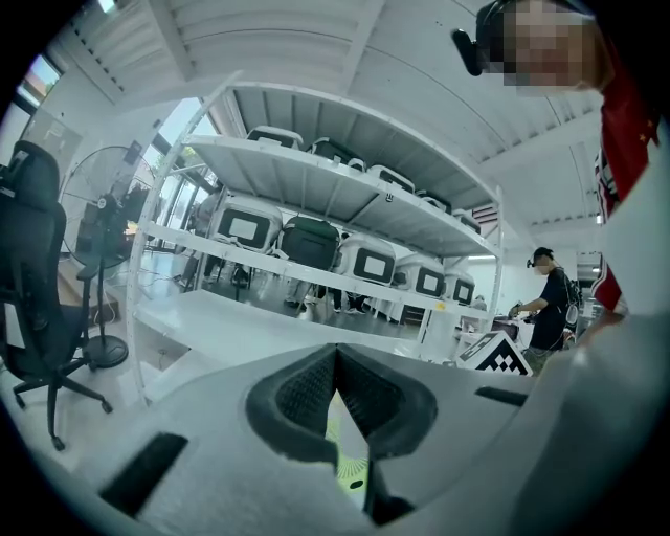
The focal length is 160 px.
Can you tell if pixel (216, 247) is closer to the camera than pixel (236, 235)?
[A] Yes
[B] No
A
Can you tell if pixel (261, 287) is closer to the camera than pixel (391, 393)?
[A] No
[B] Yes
A
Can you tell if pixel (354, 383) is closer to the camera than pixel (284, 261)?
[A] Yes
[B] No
A
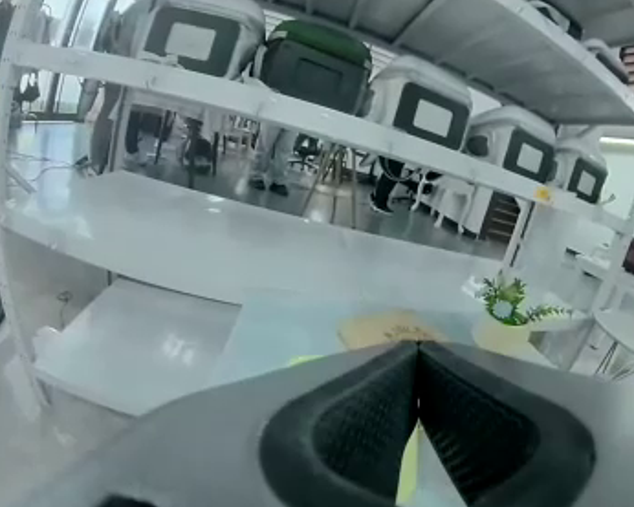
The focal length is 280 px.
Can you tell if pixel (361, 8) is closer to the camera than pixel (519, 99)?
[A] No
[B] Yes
B
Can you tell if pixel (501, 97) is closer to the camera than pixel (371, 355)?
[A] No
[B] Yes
A
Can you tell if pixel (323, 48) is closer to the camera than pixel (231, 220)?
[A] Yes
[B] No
A
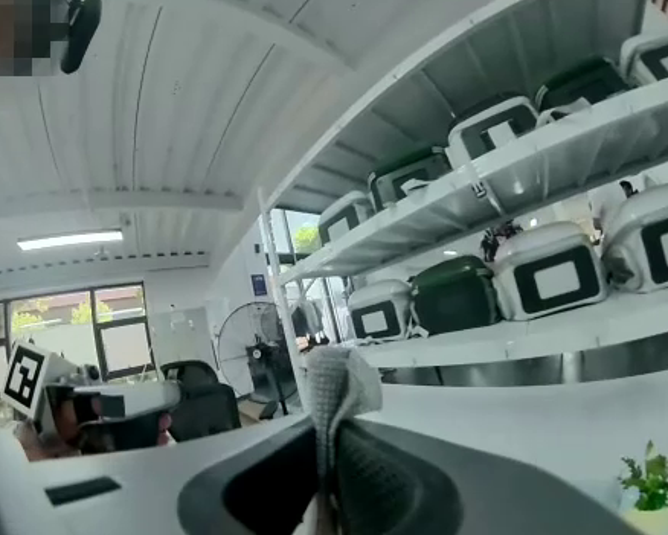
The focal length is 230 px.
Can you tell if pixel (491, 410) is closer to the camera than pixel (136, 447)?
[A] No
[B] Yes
A
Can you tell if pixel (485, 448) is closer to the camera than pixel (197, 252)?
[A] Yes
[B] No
A
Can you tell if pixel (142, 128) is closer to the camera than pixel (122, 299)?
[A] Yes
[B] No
A
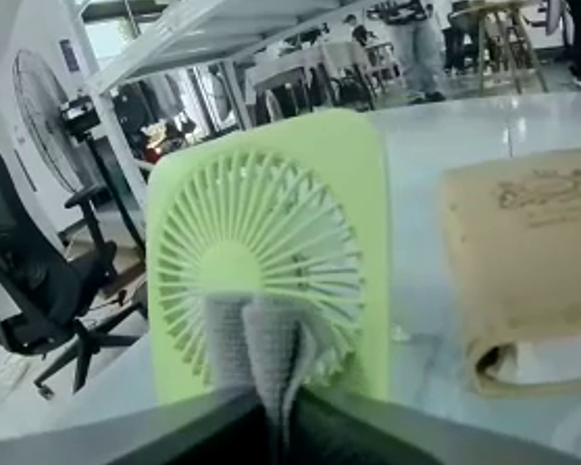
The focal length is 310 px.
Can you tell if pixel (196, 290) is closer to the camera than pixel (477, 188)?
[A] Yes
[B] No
A
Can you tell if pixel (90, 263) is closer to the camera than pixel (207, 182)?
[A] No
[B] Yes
A
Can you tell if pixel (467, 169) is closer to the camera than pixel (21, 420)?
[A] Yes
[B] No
A
